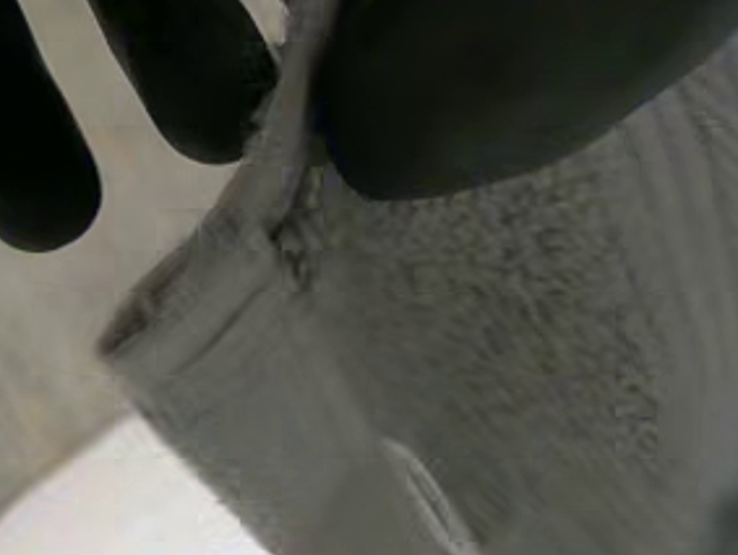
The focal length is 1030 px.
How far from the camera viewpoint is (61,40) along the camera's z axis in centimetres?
65.0

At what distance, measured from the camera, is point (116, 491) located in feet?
2.045

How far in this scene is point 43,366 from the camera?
0.694 m

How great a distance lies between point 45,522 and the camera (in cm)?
64.6

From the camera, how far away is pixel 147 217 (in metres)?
0.693

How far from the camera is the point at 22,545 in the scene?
2.085ft

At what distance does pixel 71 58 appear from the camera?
0.655m

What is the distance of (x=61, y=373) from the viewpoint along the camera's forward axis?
0.699 m

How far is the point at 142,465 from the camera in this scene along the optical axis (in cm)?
63.5
